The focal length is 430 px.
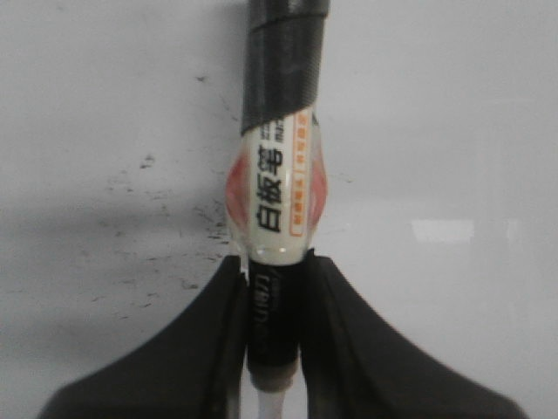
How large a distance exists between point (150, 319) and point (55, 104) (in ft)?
0.37

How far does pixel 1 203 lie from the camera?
0.592 ft

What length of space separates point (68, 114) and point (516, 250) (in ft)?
0.63

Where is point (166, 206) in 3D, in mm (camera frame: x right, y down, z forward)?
(-48, 7, 180)

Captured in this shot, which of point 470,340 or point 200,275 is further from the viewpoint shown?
point 470,340

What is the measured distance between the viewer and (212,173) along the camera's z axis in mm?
171

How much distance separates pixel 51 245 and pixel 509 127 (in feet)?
0.64

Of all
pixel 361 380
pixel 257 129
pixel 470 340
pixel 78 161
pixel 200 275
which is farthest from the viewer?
pixel 470 340

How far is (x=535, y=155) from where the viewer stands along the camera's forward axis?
0.16m

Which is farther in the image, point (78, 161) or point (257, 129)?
point (78, 161)

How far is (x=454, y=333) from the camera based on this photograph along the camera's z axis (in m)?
0.22

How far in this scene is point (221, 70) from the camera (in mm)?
149

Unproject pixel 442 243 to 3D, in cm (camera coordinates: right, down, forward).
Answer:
(7.1, 2.4, 18.8)

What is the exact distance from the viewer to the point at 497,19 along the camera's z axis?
139 millimetres

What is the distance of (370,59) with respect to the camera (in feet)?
0.48

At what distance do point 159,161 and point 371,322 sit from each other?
0.11 meters

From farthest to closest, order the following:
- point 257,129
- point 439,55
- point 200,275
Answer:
point 200,275, point 439,55, point 257,129

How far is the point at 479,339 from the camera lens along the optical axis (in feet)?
0.72

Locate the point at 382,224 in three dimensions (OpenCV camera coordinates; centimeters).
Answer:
(4.4, 1.5, 18.3)

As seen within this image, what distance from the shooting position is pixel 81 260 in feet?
0.64

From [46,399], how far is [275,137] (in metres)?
0.25

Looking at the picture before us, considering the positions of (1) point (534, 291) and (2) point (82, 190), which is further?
(1) point (534, 291)
